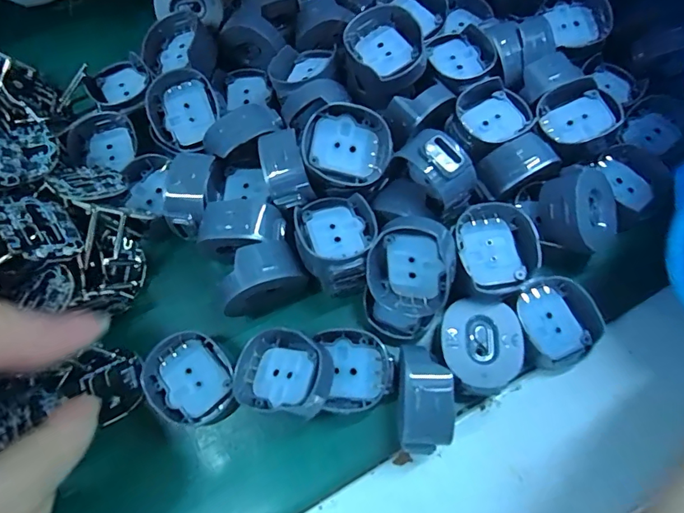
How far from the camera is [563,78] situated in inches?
6.24

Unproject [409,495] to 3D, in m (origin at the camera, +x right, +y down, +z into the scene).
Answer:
(0.020, 0.072, 0.133)

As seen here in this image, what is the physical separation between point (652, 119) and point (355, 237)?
13.0cm

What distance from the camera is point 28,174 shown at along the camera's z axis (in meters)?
0.146

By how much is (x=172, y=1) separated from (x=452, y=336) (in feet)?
0.564

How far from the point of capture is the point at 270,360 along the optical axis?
0.454 ft

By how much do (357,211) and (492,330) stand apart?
0.057 meters

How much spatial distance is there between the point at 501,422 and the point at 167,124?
15.5cm

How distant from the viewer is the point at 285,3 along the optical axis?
0.182 metres

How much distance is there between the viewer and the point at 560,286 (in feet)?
0.471

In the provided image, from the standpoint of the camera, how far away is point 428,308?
0.451 feet

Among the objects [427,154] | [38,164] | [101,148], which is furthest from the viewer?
[101,148]

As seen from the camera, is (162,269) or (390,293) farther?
(162,269)

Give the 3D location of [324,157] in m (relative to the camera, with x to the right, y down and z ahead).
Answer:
(-0.005, -0.032, 0.142)

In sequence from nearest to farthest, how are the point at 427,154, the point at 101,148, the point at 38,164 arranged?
the point at 427,154 < the point at 38,164 < the point at 101,148

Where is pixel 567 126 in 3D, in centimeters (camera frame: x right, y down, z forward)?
(8.1, -4.6, 15.5)

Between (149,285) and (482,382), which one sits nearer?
(482,382)

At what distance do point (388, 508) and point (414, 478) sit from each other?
12 mm

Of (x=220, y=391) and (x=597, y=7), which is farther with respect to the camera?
(x=597, y=7)

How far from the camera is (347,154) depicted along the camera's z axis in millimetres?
145

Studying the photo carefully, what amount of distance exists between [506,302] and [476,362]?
0.022 m

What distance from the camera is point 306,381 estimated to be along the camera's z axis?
127 millimetres

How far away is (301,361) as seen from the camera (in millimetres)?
132
